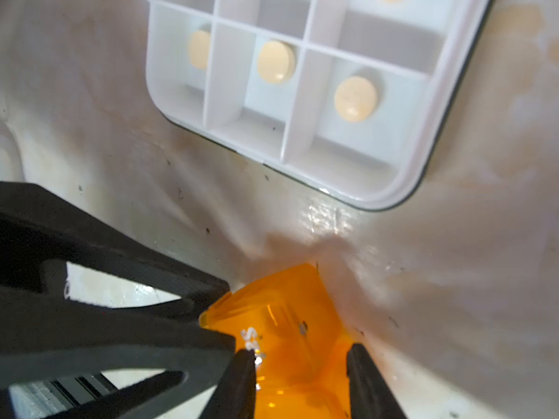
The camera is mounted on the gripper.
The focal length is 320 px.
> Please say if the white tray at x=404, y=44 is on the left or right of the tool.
right
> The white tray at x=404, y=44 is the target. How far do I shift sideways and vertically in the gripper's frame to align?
right by 2.5 cm, up by 8.3 cm
